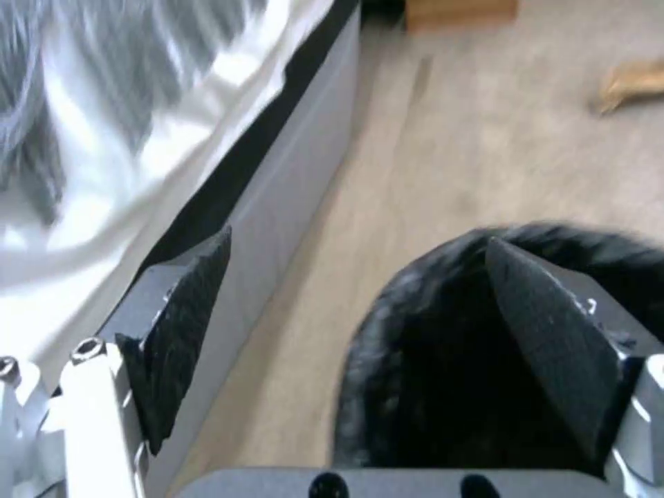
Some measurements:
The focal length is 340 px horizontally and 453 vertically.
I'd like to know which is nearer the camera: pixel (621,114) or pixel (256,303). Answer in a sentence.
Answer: Between pixel (621,114) and pixel (256,303), the one closer to the camera is pixel (256,303).
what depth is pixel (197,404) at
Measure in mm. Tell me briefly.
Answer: In camera coordinates, pixel (197,404) has a depth of 487 mm.
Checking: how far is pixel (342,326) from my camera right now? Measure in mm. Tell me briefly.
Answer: Along the camera's viewing axis, pixel (342,326) is 582 mm out.
